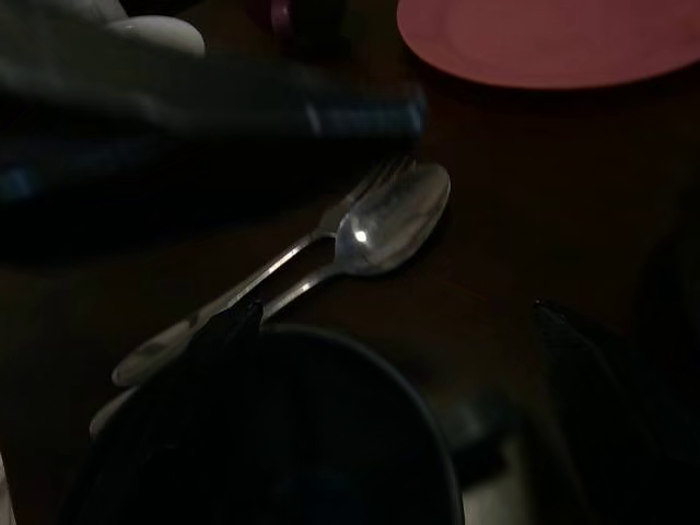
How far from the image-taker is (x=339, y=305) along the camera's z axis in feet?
0.69

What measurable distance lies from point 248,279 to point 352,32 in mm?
215

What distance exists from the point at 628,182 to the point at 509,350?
3.84 inches

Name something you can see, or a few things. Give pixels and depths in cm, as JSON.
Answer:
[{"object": "spoon", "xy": [396, 219], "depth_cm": 22.0}]

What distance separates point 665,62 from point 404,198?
14.3cm

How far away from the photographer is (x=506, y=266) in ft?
0.64

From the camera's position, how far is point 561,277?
187 millimetres

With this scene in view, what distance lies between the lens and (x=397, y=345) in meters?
0.19

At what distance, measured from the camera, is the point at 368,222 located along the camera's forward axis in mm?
225

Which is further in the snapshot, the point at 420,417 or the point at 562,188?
the point at 562,188

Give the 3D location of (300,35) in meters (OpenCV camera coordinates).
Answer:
(-0.037, -0.164, 0.329)

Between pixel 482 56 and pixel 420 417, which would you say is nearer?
pixel 420 417

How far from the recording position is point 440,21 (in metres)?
0.30

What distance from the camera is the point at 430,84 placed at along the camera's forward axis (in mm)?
281

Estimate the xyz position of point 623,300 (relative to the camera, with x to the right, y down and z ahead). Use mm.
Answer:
(107, 17, 173)

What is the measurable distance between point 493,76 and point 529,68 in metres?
0.02

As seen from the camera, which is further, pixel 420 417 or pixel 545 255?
pixel 545 255

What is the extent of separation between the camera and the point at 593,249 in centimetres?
18.8
